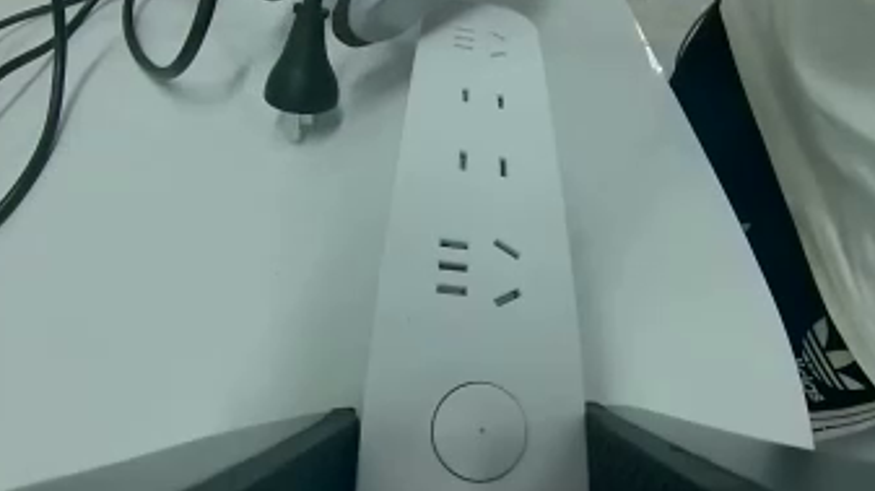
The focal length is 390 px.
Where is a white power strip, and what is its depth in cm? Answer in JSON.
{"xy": [471, 445], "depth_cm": 7.9}
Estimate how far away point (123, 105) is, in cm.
14.6
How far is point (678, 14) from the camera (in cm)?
202.3
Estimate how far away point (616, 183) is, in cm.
16.7
